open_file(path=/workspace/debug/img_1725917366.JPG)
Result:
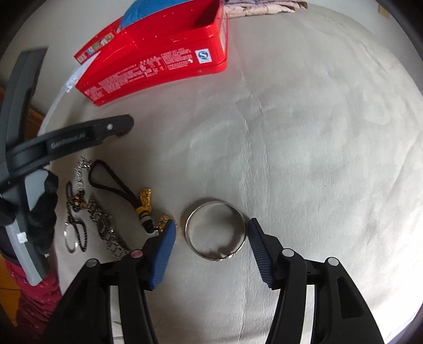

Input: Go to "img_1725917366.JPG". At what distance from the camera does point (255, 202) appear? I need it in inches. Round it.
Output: About 5 inches
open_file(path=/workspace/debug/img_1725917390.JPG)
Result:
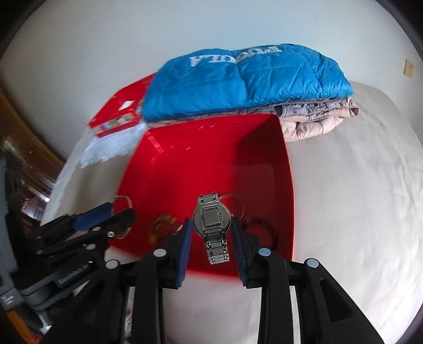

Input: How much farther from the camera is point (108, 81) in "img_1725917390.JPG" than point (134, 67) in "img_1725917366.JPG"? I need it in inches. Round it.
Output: 14 inches
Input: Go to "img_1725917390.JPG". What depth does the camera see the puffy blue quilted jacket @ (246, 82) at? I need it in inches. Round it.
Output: About 10 inches
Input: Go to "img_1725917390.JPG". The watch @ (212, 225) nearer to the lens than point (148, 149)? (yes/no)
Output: Yes
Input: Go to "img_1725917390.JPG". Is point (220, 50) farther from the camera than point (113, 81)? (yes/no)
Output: No
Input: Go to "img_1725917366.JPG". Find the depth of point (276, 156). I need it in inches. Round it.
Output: About 5 inches
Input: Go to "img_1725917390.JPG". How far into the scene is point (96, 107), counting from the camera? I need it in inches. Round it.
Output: About 25 inches
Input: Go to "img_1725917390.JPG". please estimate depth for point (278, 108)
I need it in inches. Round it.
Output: About 11 inches
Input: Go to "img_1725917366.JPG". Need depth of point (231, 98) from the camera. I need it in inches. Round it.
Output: About 6 inches
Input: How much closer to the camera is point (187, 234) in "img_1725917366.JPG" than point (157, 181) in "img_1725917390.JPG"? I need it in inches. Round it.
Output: 7 inches
